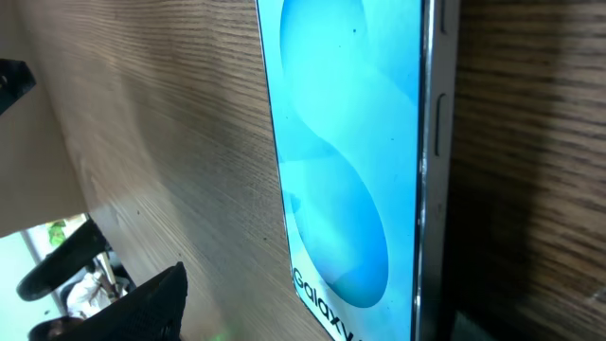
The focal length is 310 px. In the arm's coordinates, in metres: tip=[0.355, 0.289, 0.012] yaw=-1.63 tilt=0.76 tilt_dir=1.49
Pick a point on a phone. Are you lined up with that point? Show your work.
Phone: at (361, 53)
Where the gripper would land if lowered straight down: (327, 261)
Gap right in the picture ~ 0.009 m
Gap up in the picture ~ 0.067 m
Picture right, in the arm's axes = (cos(yaw), sin(yaw)) = (cos(-1.63), sin(-1.63)) = (-0.059, -0.998)
Picture up, in the arm's axes = (-sin(yaw), cos(yaw)) = (0.998, -0.059)
Move = gap right * picture right + gap up * picture up = 0.009 * (-0.059, -0.998) + 0.067 * (0.998, -0.059) = (0.066, -0.013) m
New position = tip + move = (0.355, 0.289) + (0.066, -0.013) = (0.421, 0.276) m
Length of the move = sqrt(0.066**2 + (-0.013)**2) = 0.067 m
Lined up (within 0.02 m)? 0.067 >= 0.02, so no
